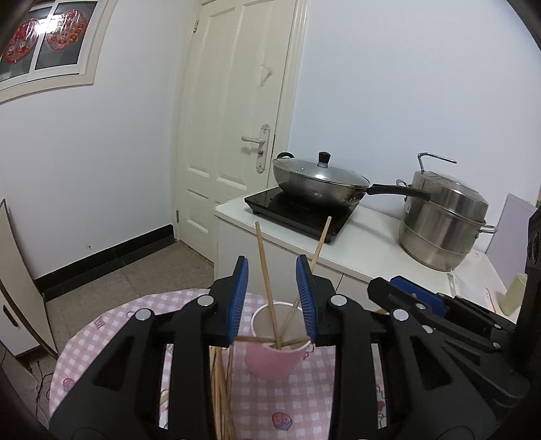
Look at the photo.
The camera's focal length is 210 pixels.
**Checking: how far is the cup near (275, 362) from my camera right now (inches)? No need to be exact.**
8

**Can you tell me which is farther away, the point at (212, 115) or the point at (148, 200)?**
point at (148, 200)

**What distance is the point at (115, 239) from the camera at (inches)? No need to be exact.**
50

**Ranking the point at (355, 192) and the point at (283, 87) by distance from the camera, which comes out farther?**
point at (283, 87)

